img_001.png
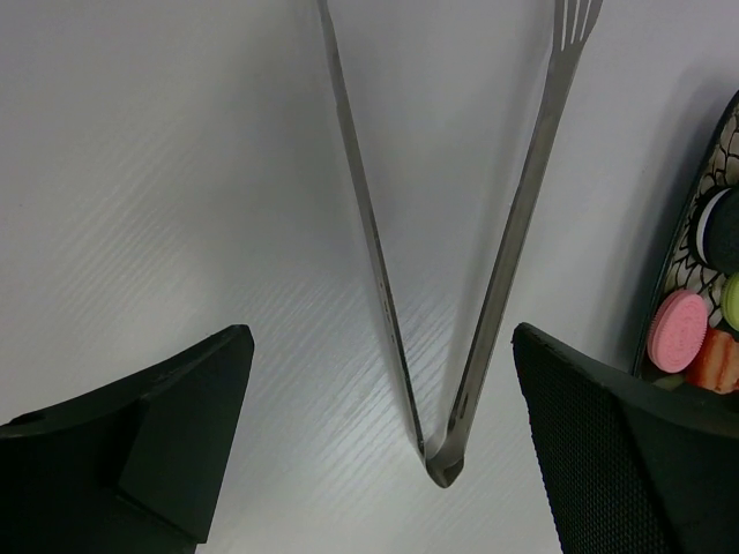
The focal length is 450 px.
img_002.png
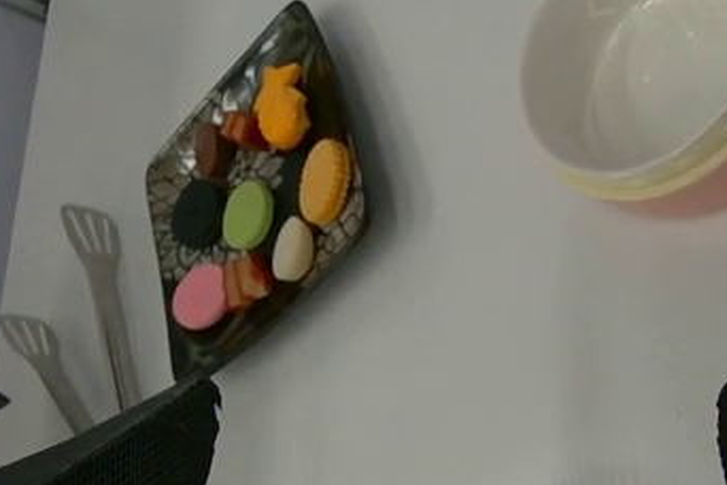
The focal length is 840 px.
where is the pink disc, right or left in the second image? left
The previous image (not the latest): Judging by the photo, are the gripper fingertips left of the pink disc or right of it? left
